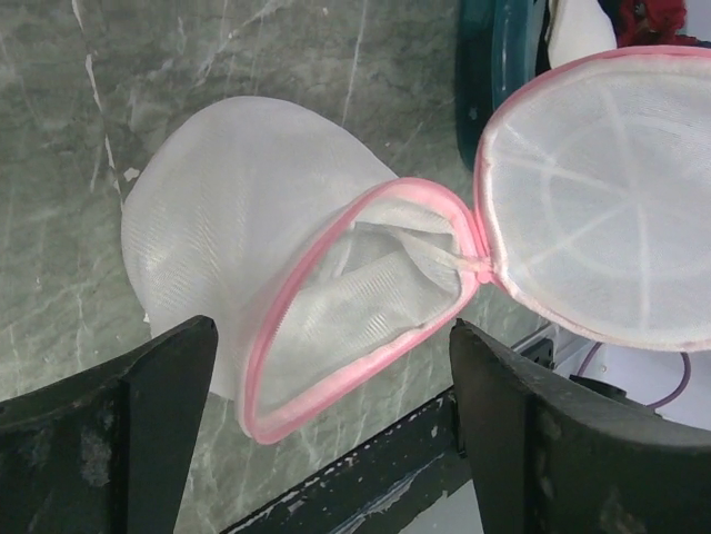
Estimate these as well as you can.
The lateral shift required before the jaws line up with the laundry bag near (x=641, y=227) is 13.7 centimetres to the right.
Along where the gripper points, the separation between its tips and the laundry bag is 7.2 centimetres.
